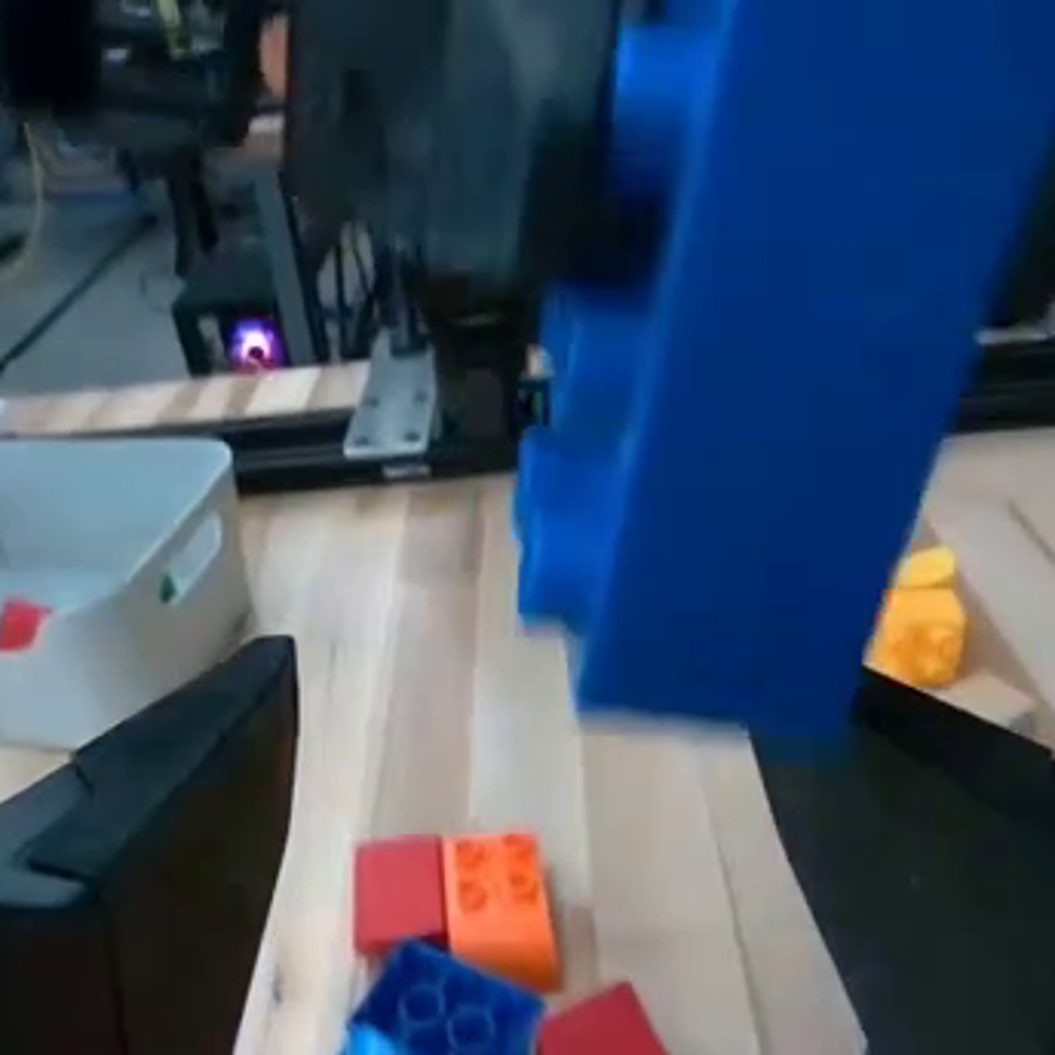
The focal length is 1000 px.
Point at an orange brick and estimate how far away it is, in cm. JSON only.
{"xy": [498, 897], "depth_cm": 31.2}
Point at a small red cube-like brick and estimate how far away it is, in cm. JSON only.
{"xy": [397, 866], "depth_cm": 32.7}
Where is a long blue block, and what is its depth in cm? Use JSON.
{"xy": [838, 87], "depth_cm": 5.4}
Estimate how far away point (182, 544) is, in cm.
42.1
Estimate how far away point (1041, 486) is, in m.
0.501
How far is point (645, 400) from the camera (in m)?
0.062
